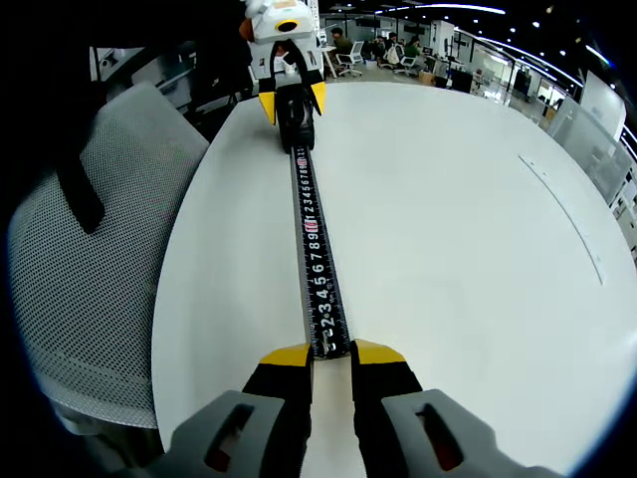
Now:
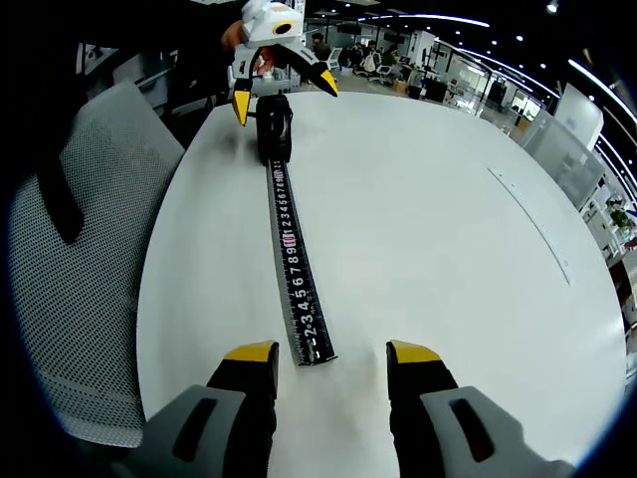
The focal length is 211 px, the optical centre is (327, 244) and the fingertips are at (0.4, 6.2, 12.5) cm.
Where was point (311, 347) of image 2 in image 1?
[327, 337]
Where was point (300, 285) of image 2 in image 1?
[320, 272]
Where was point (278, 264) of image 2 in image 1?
[299, 249]
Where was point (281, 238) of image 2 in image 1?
[303, 223]
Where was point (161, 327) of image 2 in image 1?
[180, 312]
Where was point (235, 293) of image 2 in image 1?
[254, 279]
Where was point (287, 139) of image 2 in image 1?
[309, 127]
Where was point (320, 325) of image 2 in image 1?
[339, 315]
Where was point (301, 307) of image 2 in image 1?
[319, 295]
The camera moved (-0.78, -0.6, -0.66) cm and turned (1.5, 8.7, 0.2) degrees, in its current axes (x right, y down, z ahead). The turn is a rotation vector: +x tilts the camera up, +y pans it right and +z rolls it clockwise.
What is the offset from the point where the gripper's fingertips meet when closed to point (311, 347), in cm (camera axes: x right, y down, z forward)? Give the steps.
Match in image 1: (327, 337)
Lens distortion: small
Corrected for the turn = (327, 337) rotated by (-1.5, -8.7, -0.2) degrees = (295, 345)
Shift in x = 295 - 311 = -16 px
Pixels from centre = 295 - 327 = -32 px
Depth = (focal length * move right - pixels from centre * move ahead) / shift = (211 * (-0.78) - (-32) * (-0.66)) / (-16) = (-164.58 - 21.12) / (-16) = -185.7 / (-16) = 11.6 cm
Right of the camera ~ -0.9 cm
Down from the camera ~ 6.2 cm
From the fingertips = (right, down, depth) - fingertips = (-0.9, 6.2, 11.6) - (0.4, 6.2, 12.5) = (-1.3, 0.0, -0.9) cm
Would closing now pinch that exact spot? yes
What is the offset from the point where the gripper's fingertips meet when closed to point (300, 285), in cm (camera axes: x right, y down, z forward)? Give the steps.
Match in image 1: (320, 272)
Lens distortion: too large to triangulate
Depth by eye ~ 15.3 cm
Right of the camera = (x - centre x) * depth / focal length = (300 - 327) * 15.3 / 211 = -2.0 cm
Down from the camera = (y - centre y) * depth / focal length = (285 - 244) * 15.3 / 211 = 3.0 cm
From the fingertips = (right, down, depth) - fingertips = (-2.0, 3.0, 15.3) - (0.4, 6.2, 12.5) = (-2.4, -3.2, 2.8) cm
Would closing now pinch that exact spot? no
